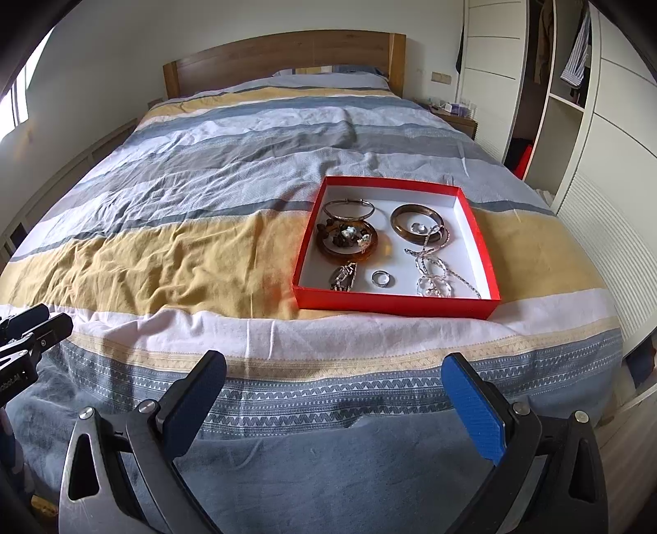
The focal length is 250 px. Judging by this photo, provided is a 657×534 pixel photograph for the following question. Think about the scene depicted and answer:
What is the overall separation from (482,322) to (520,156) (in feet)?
5.305

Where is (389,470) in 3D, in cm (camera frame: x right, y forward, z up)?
(3.3, 11.8, -11.4)

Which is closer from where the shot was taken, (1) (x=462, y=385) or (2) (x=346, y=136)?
(1) (x=462, y=385)

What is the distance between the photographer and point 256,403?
7.06 inches

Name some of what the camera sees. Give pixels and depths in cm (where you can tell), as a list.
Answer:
- metal bangle (348,208)
- silver chain (431,267)
- white wardrobe (575,123)
- small pendant (343,278): 26.8 cm
- silver ring (382,279)
- red shallow box (394,306): 22.5 cm

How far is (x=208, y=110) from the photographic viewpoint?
1.047 m

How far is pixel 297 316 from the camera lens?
24.5 cm

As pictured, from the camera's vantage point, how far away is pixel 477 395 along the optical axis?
7.2 cm

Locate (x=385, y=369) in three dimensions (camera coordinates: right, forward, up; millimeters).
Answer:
(43, 199, -74)

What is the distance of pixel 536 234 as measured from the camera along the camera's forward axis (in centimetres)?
30.6

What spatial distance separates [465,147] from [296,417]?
2.223 feet

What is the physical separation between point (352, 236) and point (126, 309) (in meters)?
0.299

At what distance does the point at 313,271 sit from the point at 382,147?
387 mm

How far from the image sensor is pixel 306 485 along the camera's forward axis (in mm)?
115

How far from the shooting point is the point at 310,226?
289mm

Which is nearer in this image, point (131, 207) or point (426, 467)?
point (426, 467)

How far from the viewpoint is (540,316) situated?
215 millimetres

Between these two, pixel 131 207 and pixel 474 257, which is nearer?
pixel 474 257
